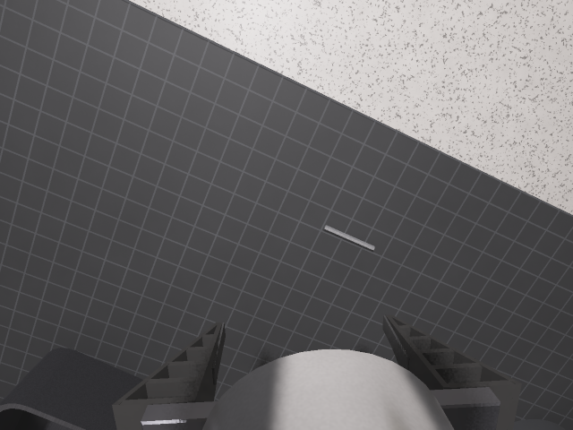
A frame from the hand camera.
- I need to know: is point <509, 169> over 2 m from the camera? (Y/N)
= N
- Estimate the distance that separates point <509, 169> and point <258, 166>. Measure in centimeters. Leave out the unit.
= 108.6
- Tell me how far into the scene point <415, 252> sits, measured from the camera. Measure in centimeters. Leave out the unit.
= 25.2
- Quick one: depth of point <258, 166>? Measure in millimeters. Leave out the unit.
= 233
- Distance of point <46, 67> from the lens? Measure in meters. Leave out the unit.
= 0.214
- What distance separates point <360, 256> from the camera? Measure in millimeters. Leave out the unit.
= 252
